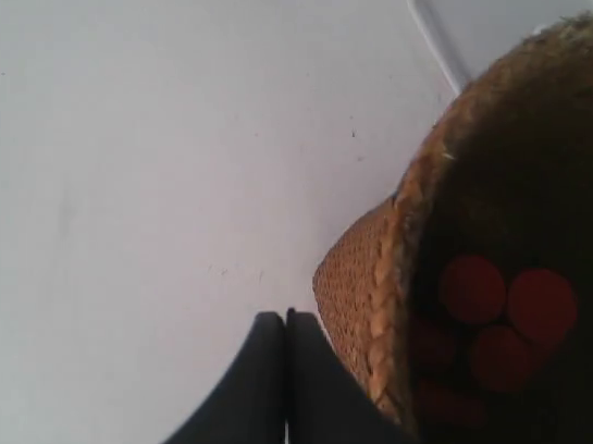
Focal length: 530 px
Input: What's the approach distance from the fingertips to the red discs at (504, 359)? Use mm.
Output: 209 millimeters
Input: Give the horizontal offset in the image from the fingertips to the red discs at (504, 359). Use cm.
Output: right by 15.3 centimeters
